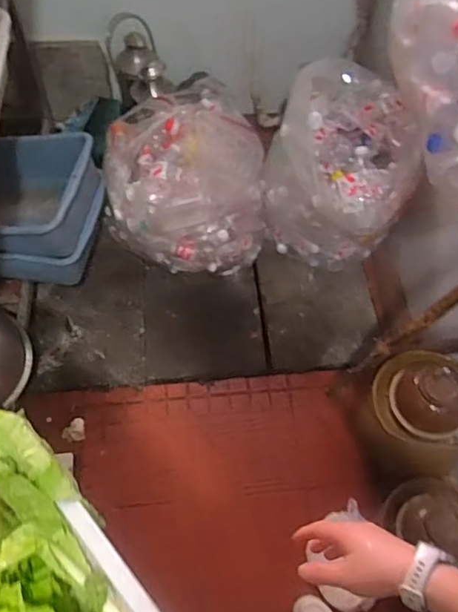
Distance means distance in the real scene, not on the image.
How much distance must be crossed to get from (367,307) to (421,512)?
91.5cm

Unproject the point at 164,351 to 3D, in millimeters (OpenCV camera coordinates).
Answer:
(-202, 152, 1775)

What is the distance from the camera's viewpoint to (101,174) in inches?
70.18

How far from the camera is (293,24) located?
212.6 centimetres

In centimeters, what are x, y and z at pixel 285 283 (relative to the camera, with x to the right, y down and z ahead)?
(19.8, -7.1, 193.0)

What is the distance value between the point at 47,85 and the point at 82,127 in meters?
0.30

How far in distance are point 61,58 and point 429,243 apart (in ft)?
5.17

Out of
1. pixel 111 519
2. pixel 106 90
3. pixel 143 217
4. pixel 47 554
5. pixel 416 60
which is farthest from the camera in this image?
pixel 106 90

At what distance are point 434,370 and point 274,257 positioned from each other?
86.0 cm

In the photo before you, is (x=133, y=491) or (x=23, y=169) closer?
(x=133, y=491)

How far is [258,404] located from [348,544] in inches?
47.73

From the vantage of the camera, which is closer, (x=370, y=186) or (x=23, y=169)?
(x=370, y=186)

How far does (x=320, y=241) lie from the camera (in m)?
1.85

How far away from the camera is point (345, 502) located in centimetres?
146.5

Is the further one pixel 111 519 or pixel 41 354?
pixel 41 354

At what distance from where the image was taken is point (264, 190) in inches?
72.33

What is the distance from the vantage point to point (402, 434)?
1339mm

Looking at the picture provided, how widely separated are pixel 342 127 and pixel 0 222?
1.09 meters

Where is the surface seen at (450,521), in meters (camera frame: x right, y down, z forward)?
(0.496, 0.484, 1.180)

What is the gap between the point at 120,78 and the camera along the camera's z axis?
2.21m

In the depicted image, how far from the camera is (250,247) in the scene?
185.8cm

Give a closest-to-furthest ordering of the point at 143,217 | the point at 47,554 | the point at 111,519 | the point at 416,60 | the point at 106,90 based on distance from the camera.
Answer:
the point at 47,554, the point at 416,60, the point at 111,519, the point at 143,217, the point at 106,90

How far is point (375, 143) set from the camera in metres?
1.60
